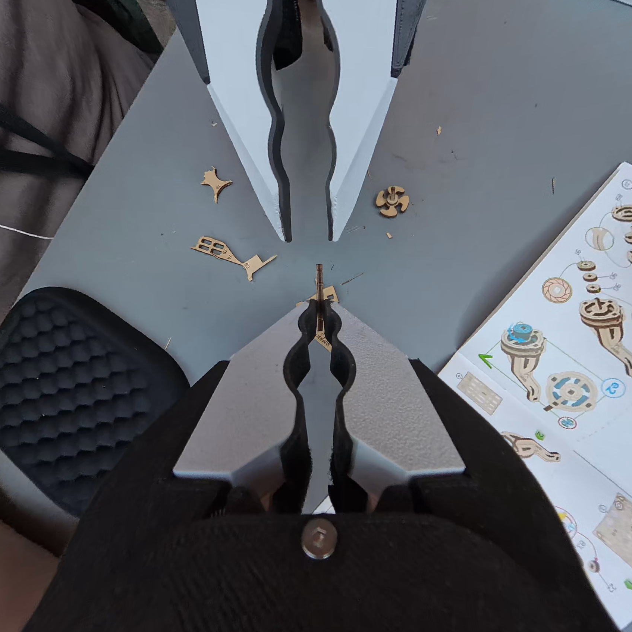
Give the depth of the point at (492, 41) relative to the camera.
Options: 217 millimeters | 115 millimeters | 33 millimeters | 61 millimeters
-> 217 millimeters
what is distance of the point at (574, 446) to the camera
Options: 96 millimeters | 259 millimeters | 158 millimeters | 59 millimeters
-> 158 millimeters
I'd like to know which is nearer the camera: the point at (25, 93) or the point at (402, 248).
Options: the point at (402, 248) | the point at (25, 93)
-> the point at (402, 248)
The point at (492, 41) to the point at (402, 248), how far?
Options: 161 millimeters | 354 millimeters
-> 161 millimeters
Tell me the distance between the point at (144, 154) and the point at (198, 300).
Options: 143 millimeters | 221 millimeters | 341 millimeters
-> 143 millimeters
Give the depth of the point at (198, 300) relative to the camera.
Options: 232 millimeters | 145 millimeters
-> 232 millimeters
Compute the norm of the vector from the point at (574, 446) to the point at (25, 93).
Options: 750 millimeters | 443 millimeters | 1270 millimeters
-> 443 millimeters
